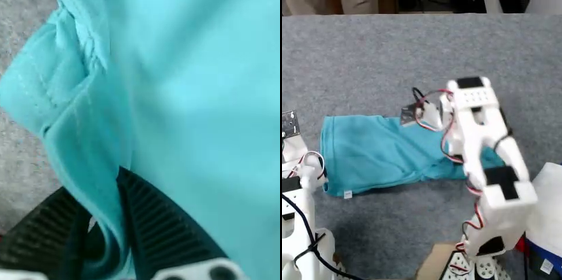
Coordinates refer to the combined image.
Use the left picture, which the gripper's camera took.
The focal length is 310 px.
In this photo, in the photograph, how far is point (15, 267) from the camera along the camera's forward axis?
0.079 metres

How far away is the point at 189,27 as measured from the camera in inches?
4.75

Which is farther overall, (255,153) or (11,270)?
(255,153)

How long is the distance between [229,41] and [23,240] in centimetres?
10.2

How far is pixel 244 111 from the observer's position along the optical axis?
13.4 centimetres

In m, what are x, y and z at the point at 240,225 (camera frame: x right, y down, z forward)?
(0.051, 0.044, 0.161)

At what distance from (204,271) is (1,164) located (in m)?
0.150

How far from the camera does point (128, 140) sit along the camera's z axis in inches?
5.68

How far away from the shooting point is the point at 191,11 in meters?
0.117

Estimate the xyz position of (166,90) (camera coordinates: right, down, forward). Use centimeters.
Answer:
(1.2, -2.2, 13.5)

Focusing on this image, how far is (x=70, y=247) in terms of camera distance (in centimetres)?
8.8

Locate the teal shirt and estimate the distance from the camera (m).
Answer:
[219,99], 0.133 m

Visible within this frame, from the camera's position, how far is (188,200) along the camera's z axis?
0.159 meters

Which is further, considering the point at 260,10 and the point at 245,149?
the point at 245,149

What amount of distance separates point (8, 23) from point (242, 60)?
104 millimetres

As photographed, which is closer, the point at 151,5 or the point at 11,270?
the point at 11,270

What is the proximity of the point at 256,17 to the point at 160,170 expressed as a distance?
0.078 m

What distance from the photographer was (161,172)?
6.05 inches
